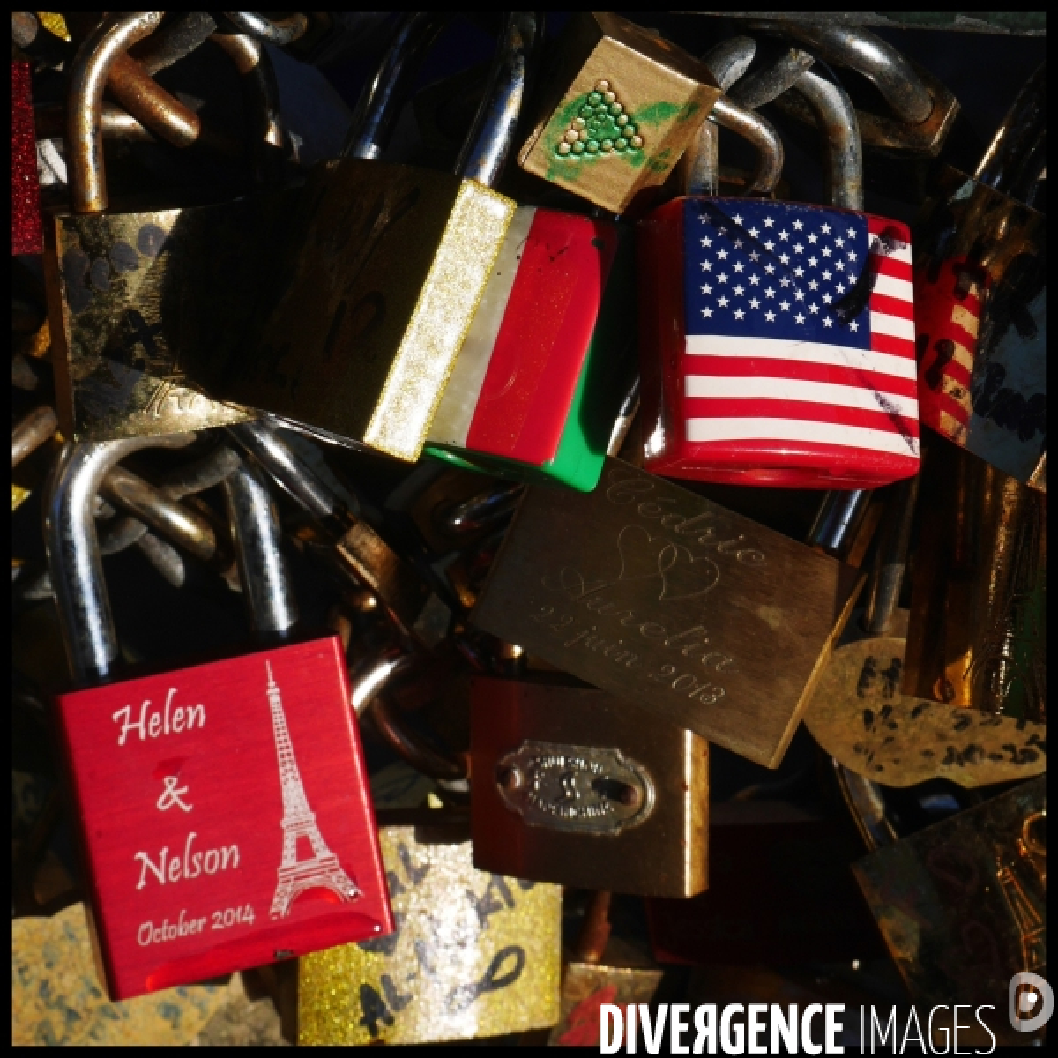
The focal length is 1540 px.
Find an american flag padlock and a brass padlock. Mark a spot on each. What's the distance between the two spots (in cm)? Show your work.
American flag padlock: pixel (778, 332), depth ≈ 19.2 cm
Brass padlock: pixel (140, 281), depth ≈ 19.9 cm
Difference in the image plane ≈ 8.2 cm
Depth difference = 19.9 − 19.2 = 0.7 cm
Distance = √(difference in the image plane² + depth difference²) = √(8.2² + 0.7²) = 8.2 cm
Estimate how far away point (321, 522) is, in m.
0.228
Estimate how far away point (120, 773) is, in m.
0.214
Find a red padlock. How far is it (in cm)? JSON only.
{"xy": [210, 771], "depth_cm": 21.6}
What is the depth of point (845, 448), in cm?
19.3
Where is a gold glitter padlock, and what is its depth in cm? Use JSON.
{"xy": [439, 947], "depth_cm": 24.4}
